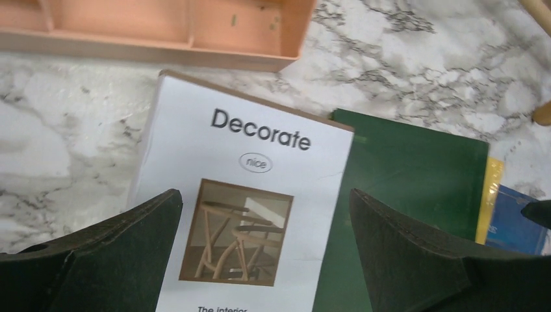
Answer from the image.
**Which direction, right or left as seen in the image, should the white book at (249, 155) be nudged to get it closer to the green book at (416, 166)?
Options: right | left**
right

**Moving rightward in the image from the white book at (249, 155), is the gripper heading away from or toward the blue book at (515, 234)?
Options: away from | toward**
toward

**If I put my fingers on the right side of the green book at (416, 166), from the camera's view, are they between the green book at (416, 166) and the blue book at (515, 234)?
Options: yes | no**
yes

